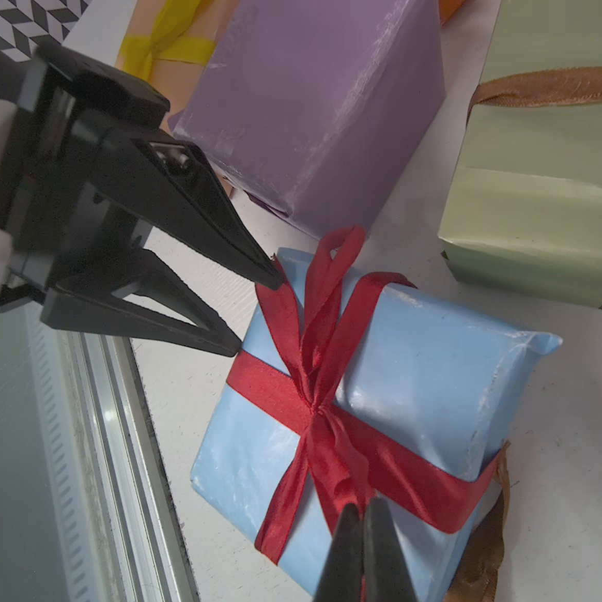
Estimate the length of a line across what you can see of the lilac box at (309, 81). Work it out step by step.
Physical span ≈ 15.0 cm
Edges: (224, 31), (418, 144)
Span in pixels = sqrt((418 - 224)^2 + (144 - 31)^2) = 225 px
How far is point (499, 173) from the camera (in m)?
0.160
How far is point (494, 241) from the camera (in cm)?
15.4
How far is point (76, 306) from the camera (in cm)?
14.9
